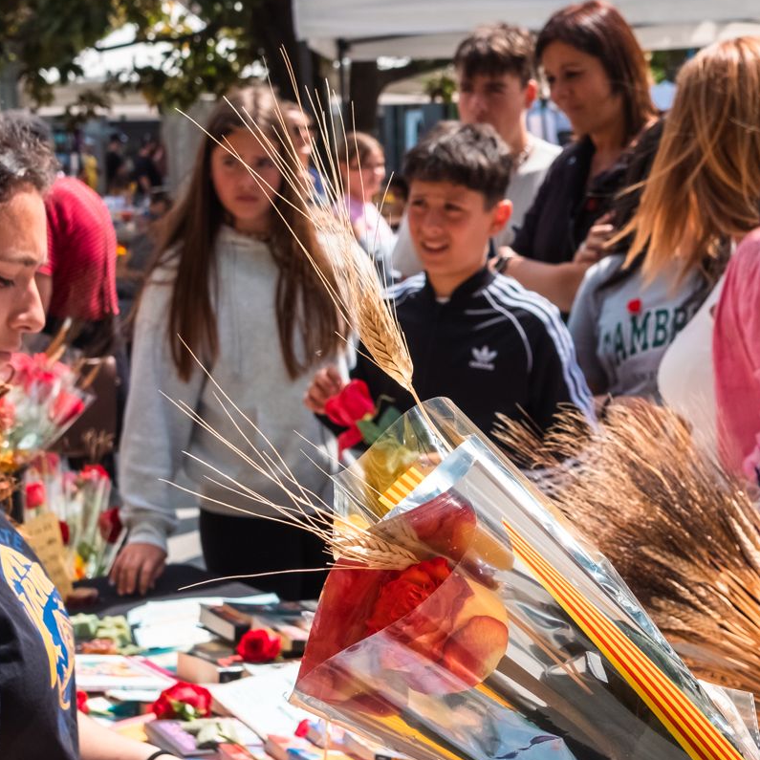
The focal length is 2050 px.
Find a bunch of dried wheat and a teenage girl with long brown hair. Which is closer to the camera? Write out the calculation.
Bunch of dried wheat: at (705, 567), depth ≈ 184.7 cm
Teenage girl with long brown hair: at (230, 359), depth ≈ 369.6 cm
Depths: 184.7 < 369.6
Answer: bunch of dried wheat
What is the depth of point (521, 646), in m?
1.470
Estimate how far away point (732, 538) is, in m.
1.866
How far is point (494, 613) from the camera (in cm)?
146.7
